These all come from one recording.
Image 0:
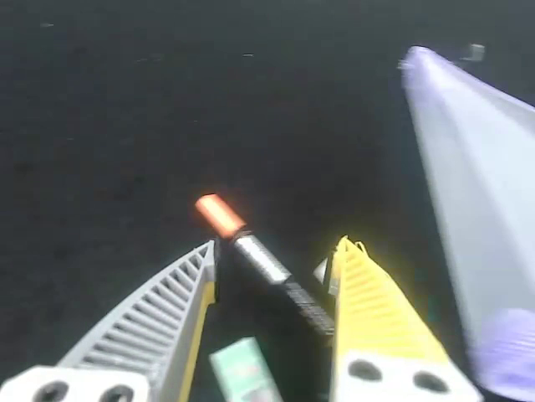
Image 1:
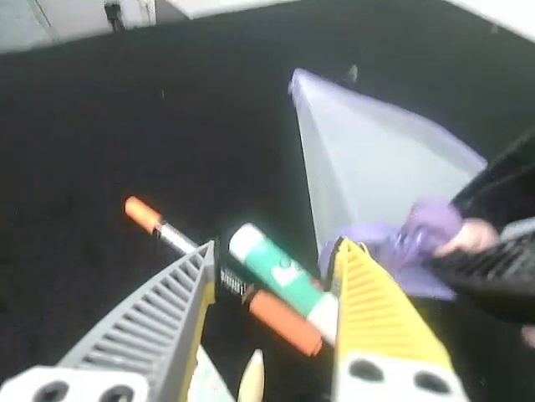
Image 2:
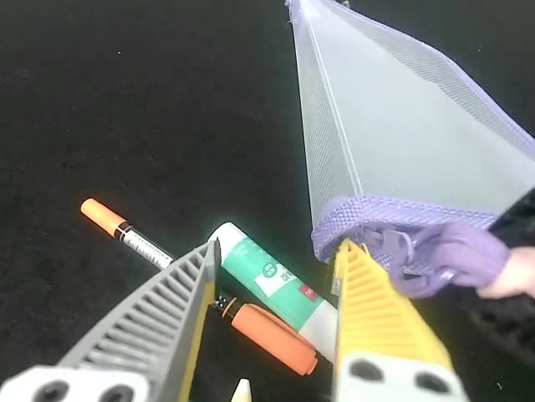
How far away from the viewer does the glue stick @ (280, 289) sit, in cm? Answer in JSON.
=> {"value_cm": 18.5}
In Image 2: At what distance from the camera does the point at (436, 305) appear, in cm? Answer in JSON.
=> {"value_cm": 19.8}
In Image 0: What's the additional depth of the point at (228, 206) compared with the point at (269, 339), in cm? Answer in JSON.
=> {"value_cm": 3.8}
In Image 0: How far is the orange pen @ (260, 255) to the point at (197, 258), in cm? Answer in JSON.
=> {"value_cm": 7.7}
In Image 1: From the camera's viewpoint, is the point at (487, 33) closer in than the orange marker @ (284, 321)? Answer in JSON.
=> {"value": false}
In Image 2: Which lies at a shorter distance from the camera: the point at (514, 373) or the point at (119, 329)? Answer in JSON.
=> {"value": "point at (119, 329)"}
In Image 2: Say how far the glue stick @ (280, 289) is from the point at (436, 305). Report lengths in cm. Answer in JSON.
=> {"value_cm": 8.3}
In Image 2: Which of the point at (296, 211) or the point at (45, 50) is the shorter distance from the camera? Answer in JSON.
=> {"value": "point at (296, 211)"}
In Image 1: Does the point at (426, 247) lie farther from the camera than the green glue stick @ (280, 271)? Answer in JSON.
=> {"value": false}
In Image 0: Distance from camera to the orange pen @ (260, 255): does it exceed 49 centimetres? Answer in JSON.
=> {"value": false}
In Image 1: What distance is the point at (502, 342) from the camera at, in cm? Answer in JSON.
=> {"value_cm": 21.6}
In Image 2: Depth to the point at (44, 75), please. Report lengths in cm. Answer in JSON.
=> {"value_cm": 28.3}
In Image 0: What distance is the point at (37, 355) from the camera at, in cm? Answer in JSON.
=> {"value_cm": 16.6}
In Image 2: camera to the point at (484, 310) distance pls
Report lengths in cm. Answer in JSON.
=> {"value_cm": 8.5}
